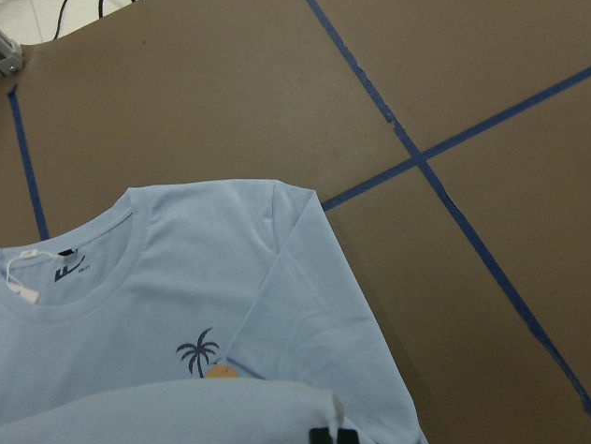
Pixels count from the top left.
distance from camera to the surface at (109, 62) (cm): 56.2
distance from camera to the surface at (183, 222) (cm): 45.9
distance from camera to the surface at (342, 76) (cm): 49.6
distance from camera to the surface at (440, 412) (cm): 35.8
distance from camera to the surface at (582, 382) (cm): 35.0
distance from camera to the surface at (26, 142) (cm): 53.3
